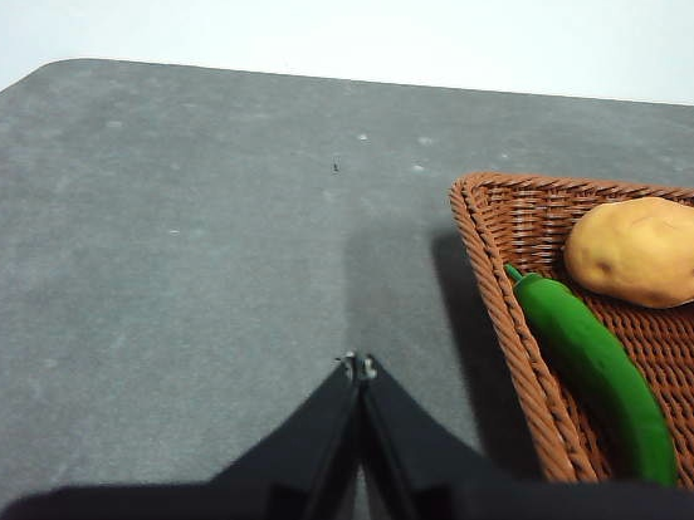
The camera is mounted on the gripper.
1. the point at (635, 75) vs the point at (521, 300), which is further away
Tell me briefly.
The point at (635, 75), I'd say.
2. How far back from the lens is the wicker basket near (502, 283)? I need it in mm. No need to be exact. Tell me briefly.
About 264 millimeters from the camera.
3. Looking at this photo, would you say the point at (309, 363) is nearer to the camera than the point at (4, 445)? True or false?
False.
